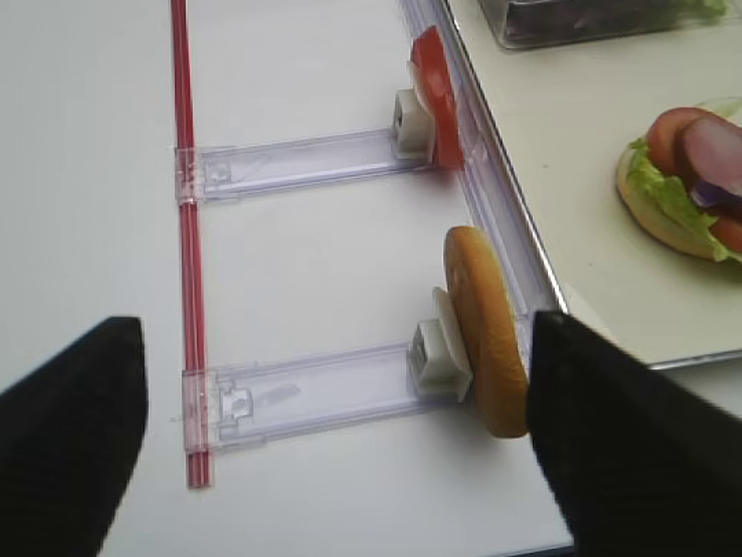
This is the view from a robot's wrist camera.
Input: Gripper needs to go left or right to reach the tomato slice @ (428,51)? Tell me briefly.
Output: Measured against the claw, the tomato slice @ (428,51) lies right.
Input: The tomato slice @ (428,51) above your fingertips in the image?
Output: Yes.
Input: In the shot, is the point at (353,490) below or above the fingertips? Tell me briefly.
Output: In the shot, the point at (353,490) is below the fingertips.
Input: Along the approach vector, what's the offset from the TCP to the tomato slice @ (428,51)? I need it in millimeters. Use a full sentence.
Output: Measured along the approach axis, the fingertips are short of the tomato slice @ (428,51) by 282 millimeters.
